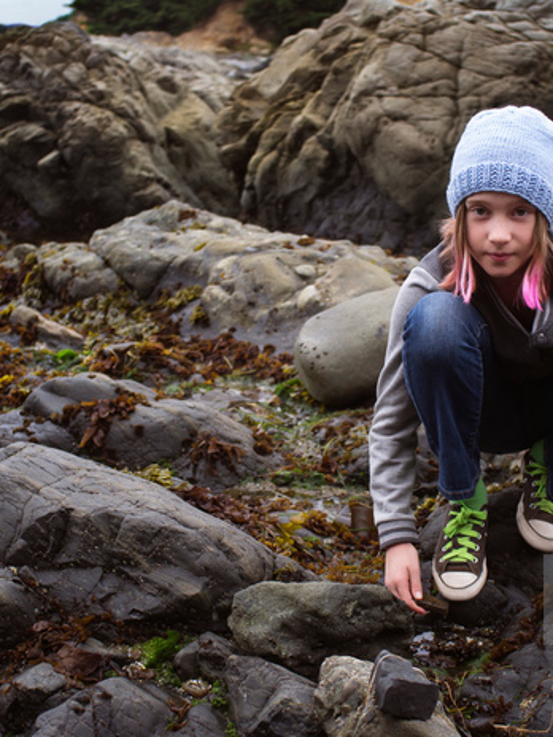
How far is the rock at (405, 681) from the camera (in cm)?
247.7
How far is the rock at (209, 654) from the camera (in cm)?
310.7
